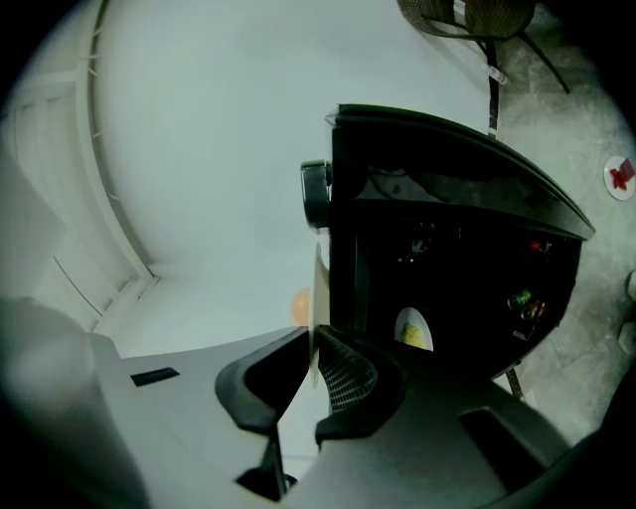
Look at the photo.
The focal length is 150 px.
How far does the camera sit from the spot at (291, 285)?
~0.963 m
If I'm looking through this camera, how far away is the spot at (254, 271)?
~0.980 m
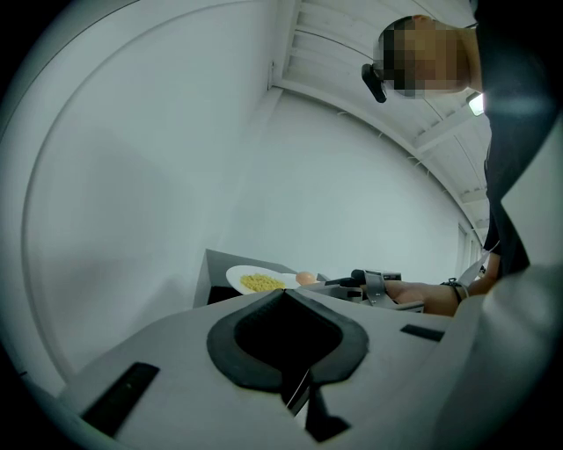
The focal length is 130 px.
How far does the camera sit from the spot at (191, 260)?
~0.795 m
If I'm looking through this camera, how far away is the spot at (191, 163)?
~0.555 m
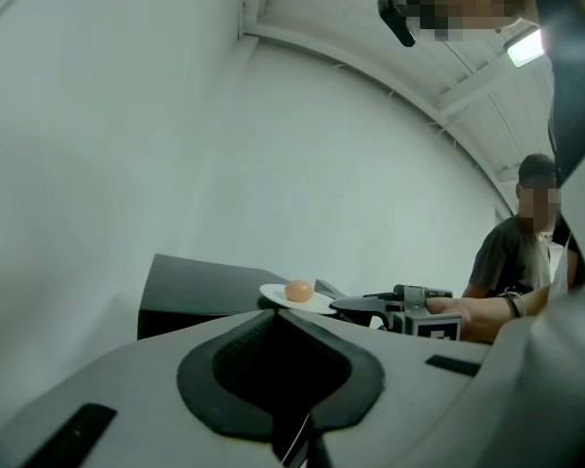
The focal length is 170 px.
How far does the camera sit from the plate at (276, 295)?
~0.299 m
If I'm looking through this camera, how far away is the spot at (422, 174)?
~1.293 m
